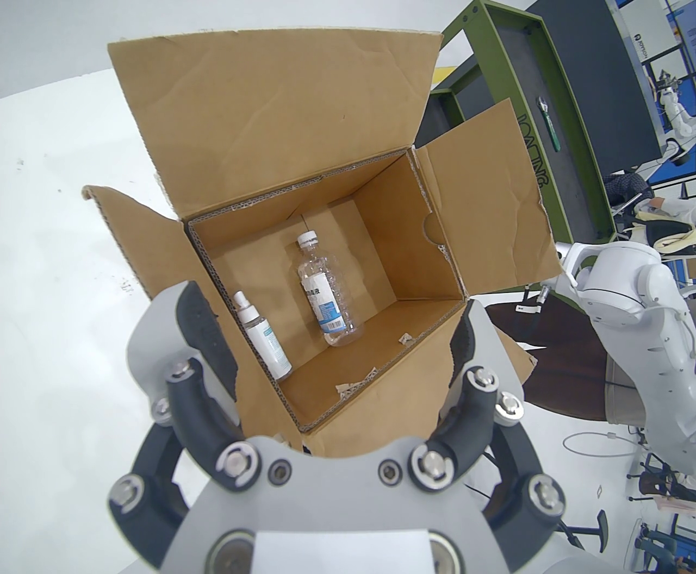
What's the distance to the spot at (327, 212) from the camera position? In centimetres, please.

Estimated at 46.1 centimetres.

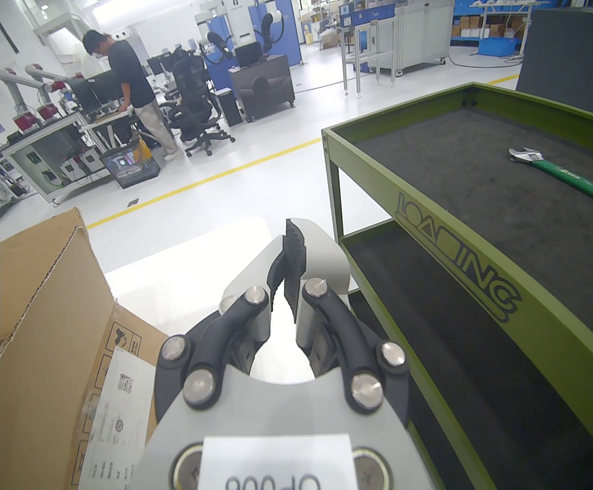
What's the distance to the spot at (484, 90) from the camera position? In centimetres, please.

Estimated at 41.1 centimetres.

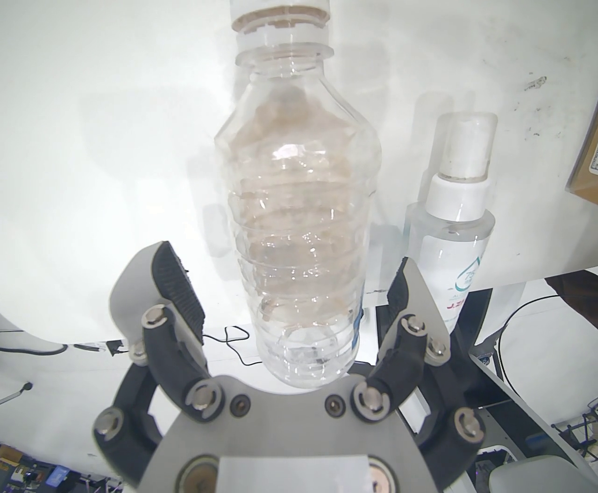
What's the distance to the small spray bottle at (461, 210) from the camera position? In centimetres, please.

Estimated at 10.5 centimetres.

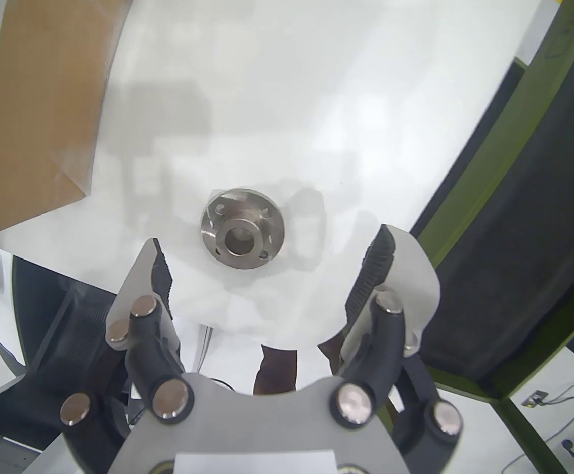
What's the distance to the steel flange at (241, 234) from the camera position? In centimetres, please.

Estimated at 15.4 centimetres.

